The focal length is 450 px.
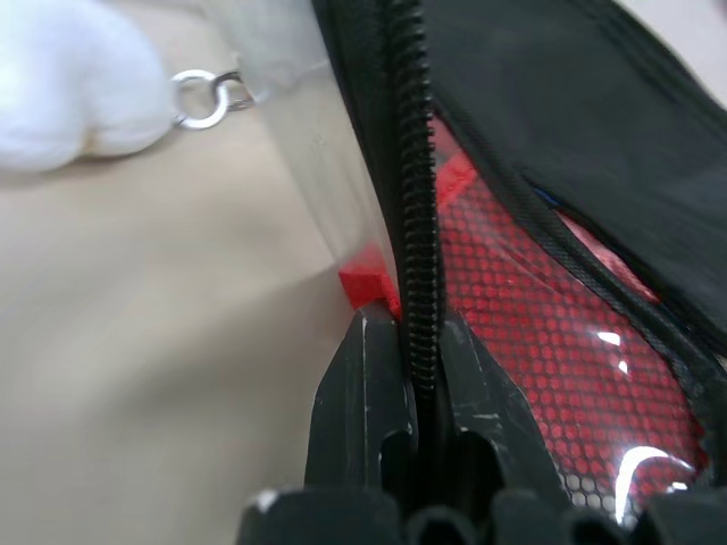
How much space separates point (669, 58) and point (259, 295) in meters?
0.28

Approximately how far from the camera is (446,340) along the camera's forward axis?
72 mm

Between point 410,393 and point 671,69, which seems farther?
point 671,69

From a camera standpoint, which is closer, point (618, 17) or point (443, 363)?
point (443, 363)

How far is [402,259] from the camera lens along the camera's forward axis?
6.5 cm

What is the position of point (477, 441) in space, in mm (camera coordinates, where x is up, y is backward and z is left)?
(-22, -60, -15)

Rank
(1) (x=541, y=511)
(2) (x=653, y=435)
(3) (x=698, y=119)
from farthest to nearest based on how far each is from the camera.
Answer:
1. (3) (x=698, y=119)
2. (2) (x=653, y=435)
3. (1) (x=541, y=511)

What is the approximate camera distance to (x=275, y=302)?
12.9 cm

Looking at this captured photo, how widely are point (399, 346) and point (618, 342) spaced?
0.07 meters

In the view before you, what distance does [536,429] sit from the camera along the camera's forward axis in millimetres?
62

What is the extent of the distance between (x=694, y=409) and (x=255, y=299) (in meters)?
0.12

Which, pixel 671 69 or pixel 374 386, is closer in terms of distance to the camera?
pixel 374 386

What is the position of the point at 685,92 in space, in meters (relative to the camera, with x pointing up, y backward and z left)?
(0.103, -0.251, -0.183)

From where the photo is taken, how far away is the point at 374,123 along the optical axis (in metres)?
0.06

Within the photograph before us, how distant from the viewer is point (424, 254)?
0.06m

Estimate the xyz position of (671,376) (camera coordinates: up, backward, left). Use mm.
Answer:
(-27, -114, -80)

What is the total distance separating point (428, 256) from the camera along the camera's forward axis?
6.3cm

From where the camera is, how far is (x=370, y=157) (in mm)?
65

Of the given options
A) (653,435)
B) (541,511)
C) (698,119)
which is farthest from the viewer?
(698,119)

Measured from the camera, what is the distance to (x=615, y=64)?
251mm

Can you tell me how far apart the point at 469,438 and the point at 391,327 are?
0.073ft

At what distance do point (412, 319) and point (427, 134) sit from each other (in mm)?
27
